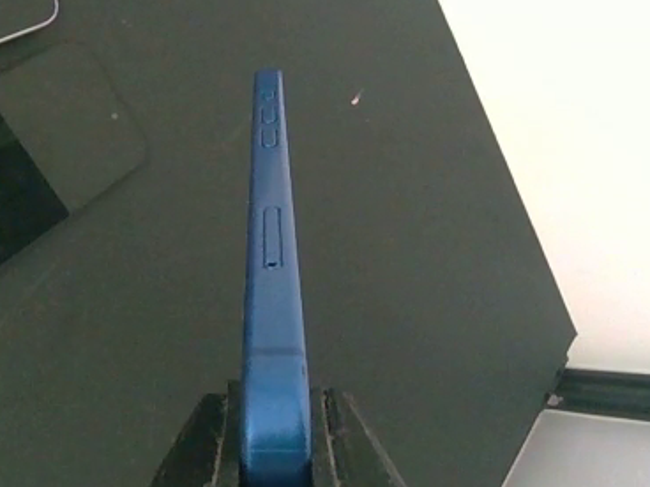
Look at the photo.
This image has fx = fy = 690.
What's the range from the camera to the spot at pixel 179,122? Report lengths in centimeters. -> 35.7
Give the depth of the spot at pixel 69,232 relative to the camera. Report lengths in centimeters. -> 31.0
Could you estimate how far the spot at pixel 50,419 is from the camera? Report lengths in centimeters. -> 29.9
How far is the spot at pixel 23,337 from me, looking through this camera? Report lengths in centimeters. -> 29.3
